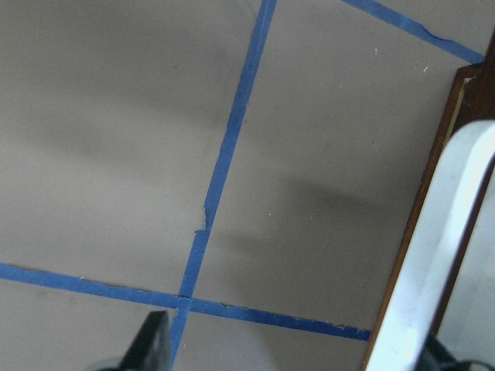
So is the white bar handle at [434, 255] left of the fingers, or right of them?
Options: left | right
right
